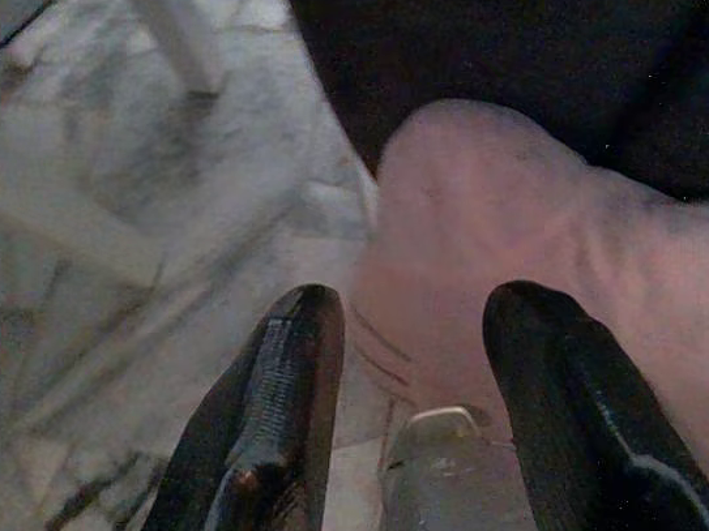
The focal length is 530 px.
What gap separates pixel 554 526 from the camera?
71mm

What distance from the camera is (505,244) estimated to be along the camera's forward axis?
0.324 m

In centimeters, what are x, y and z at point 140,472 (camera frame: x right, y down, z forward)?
(-24.4, 23.8, 61.6)

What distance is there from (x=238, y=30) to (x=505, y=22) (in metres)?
0.632

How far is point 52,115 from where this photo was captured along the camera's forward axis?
0.814 m

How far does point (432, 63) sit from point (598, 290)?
0.560ft

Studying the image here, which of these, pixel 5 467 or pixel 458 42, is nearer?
pixel 458 42

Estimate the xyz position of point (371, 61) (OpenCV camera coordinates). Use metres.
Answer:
(0.011, -0.127, 0.331)

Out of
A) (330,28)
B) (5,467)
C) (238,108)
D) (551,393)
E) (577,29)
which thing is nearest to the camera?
(551,393)

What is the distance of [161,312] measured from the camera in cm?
67.5

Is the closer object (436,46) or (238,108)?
(436,46)

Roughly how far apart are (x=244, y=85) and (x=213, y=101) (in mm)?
51

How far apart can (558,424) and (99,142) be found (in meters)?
0.847

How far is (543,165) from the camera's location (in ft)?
1.059

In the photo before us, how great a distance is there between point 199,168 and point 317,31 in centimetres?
46.7

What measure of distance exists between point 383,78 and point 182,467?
320 millimetres

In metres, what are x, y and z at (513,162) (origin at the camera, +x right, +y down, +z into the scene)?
(0.097, -0.063, 0.320)

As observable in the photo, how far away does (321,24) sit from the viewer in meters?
0.312

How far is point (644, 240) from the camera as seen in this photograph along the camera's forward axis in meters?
0.313

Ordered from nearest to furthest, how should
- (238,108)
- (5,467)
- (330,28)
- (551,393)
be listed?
(551,393) → (330,28) → (5,467) → (238,108)

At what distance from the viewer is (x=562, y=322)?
0.244 feet

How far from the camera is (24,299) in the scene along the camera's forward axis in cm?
71.8

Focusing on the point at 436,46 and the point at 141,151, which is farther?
the point at 141,151
